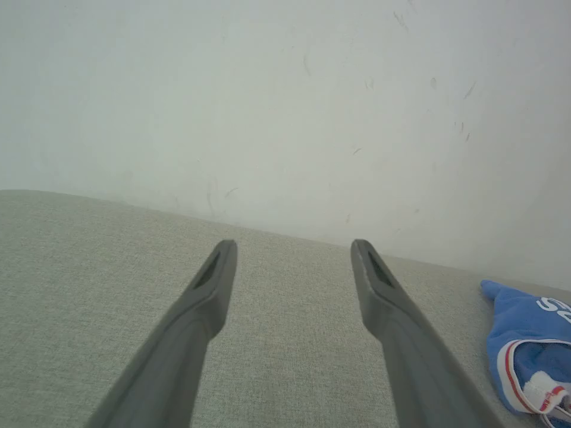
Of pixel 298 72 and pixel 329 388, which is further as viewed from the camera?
pixel 298 72

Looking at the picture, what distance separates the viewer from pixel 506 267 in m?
0.61

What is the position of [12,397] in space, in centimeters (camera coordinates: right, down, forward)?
(-15.8, 10.6, 17.2)

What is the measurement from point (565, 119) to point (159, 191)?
0.72m

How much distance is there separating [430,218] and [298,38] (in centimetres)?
39.6

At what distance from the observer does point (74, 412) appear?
6.75 inches

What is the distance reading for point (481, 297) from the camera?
369 millimetres

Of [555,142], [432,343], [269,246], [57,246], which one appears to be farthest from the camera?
[555,142]

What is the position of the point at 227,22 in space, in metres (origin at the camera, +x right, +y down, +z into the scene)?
(-0.082, -0.269, 0.406)

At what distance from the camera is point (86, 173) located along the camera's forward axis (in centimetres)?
51.8

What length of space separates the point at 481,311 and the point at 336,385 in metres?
0.23

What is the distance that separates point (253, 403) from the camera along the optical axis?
194 millimetres

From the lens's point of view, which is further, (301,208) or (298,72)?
(301,208)

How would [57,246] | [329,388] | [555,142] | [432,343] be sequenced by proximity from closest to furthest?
[432,343], [329,388], [57,246], [555,142]

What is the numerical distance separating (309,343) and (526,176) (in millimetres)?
530

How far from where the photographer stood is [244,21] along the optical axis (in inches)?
15.95

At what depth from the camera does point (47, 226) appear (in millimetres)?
322

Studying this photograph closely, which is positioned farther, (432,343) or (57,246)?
(57,246)

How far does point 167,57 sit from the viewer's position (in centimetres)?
43.0

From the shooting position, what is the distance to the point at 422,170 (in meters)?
0.51

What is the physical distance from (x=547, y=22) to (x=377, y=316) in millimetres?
571

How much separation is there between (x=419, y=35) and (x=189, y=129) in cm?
37.8

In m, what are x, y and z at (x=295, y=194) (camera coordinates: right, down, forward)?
(0.018, -0.035, 0.532)
